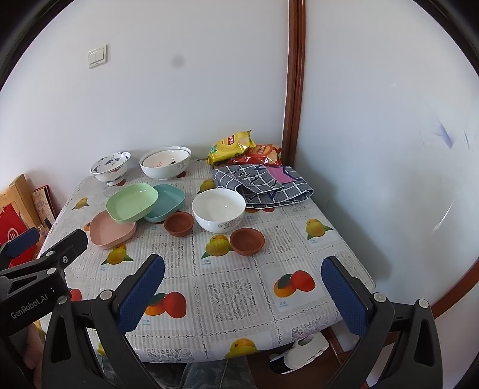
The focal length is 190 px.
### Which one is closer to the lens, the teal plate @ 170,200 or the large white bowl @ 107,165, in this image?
The teal plate

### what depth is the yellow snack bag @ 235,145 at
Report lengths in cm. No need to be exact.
Around 64 centimeters

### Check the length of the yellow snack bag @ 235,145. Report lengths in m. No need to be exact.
Around 0.17 meters

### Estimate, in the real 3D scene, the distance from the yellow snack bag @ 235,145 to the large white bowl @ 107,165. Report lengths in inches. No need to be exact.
Around 21 inches

